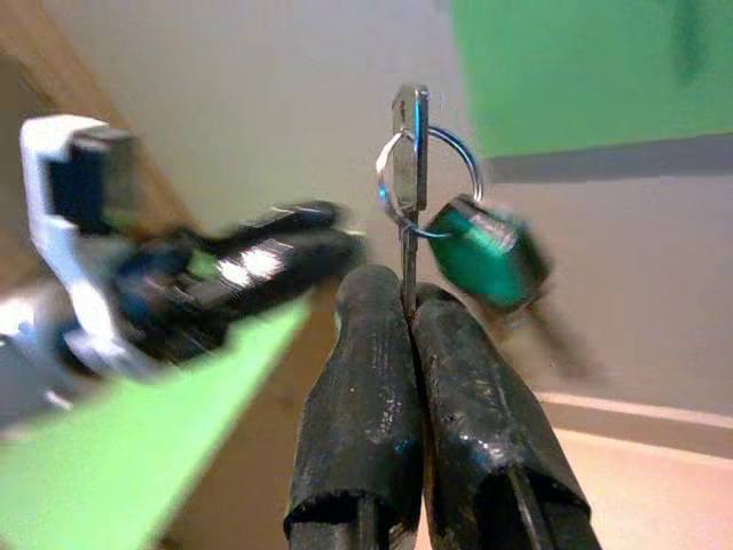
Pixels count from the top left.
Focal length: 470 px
In camera coordinates, point (49, 72) has a depth of 861 mm.
The distance between the lens and point (113, 85) is 880 mm.
The depth gap between point (93, 361) and the farther point (131, 73) is 642 mm.
The range from the camera to point (243, 279) is 182 mm.
The z-distance from the camera to point (105, 234) is 190 mm.
Point (110, 252) appears at a camera distance of 193 mm.
The distance from point (110, 252) to point (93, 361) is 48 mm.
Measured in 3D, the distance from point (131, 73) to point (113, 85) is 67 mm.
